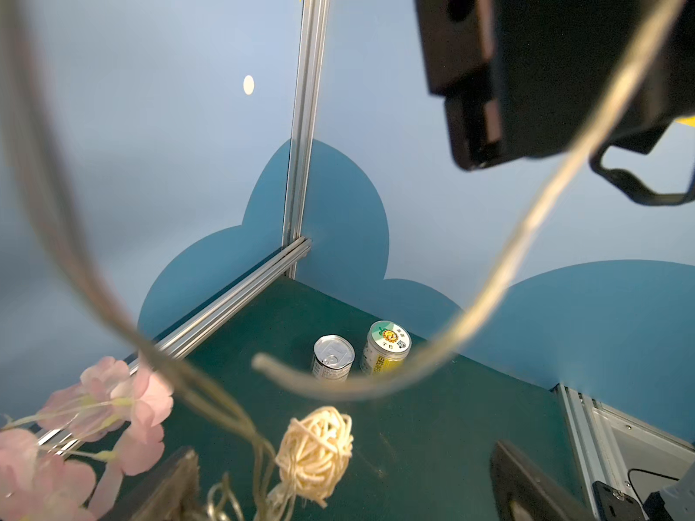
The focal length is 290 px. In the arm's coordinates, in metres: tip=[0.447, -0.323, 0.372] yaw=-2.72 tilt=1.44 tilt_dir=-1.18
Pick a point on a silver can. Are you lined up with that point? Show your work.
Silver can: at (332, 358)
Going straight down, the gripper lands: below the image
Offset right in the image: about 0.040 m
Offset up in the image: about 0.303 m
Image right, in the arm's axes = (cos(yaw), sin(yaw)) = (cos(-2.72), sin(-2.72)) = (-0.912, -0.409)
Image up, in the arm's axes = (-sin(yaw), cos(yaw)) = (0.409, -0.912)
Move = offset right * image right + offset up * image up = 0.040 * (-0.912, -0.409) + 0.303 * (0.409, -0.912) = (0.087, -0.293) m
Goal = tip + move = (0.447, -0.323) + (0.087, -0.293) = (0.534, -0.616) m
Length of the move = sqrt(0.087^2 + (-0.293)^2) = 0.306 m
Lined up (within 0.02 m)? 0.306 >= 0.02, so no
